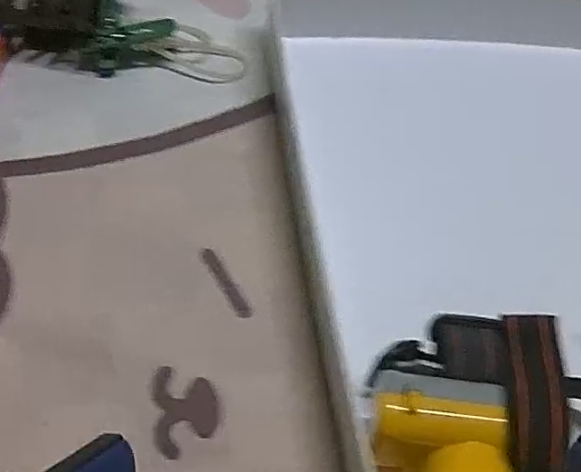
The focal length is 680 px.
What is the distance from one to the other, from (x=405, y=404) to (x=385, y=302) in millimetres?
78

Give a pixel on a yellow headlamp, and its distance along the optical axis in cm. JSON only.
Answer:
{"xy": [456, 466], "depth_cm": 21.2}

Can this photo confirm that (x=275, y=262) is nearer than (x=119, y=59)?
Yes

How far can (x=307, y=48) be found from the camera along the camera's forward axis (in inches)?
14.56

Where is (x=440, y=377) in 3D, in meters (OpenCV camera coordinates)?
(0.053, 0.050, 0.231)

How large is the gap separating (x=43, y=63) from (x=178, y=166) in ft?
0.35

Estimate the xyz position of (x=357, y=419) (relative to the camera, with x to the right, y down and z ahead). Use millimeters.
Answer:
(22, 61, 220)

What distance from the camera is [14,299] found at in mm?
267

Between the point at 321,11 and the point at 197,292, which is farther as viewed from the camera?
the point at 321,11

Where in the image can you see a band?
(207, 74)

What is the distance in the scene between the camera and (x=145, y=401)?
25.3cm

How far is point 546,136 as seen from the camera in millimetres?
361

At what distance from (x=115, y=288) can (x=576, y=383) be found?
7.68 inches

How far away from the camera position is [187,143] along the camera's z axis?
32.3 centimetres

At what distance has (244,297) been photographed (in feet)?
0.92

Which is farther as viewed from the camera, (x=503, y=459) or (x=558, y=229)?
(x=558, y=229)

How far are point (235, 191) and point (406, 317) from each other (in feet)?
0.32

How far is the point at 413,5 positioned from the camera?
1.206 ft

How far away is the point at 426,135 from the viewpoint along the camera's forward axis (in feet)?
1.14

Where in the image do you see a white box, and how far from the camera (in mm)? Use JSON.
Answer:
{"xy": [495, 166], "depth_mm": 343}
